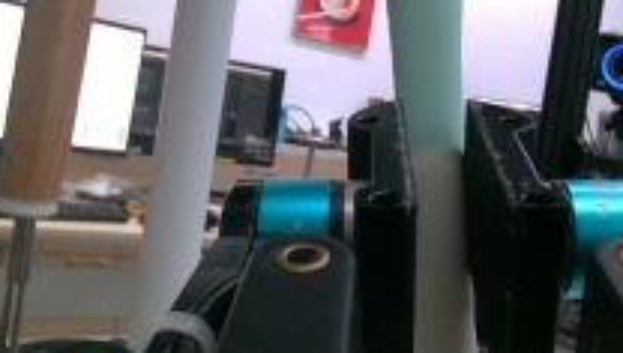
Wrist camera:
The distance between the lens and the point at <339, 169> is 309 centimeters.
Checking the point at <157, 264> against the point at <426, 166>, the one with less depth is the point at <426, 166>.
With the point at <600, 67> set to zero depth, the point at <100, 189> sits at 66 centimeters.
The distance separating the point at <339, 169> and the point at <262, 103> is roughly 104 centimeters.
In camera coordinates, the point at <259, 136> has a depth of 212 centimeters.
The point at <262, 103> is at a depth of 211 centimeters.
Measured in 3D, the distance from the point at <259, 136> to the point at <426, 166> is 204 centimeters.
